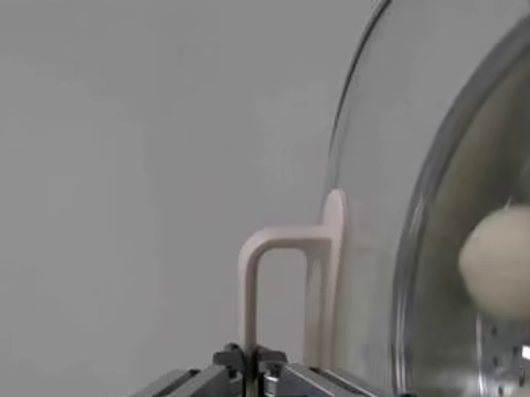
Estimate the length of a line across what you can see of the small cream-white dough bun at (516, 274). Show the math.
Physical size ~ 7.5 cm
Edge pixels: (516, 206), (516, 319)
Size in pixels = 319 - 206 = 113 px
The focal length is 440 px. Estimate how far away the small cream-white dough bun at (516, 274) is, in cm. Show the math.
Distance = focal length * physical size / size in pixels = 440 * 7.5 / 113 = 29.2 cm
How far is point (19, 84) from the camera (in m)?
0.525
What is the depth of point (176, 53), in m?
0.516
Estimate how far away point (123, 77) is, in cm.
52.3
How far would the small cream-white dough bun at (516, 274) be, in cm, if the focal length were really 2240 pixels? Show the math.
Distance = focal length * physical size / size in pixels = 2240 * 7.5 / 113 = 148.7 cm
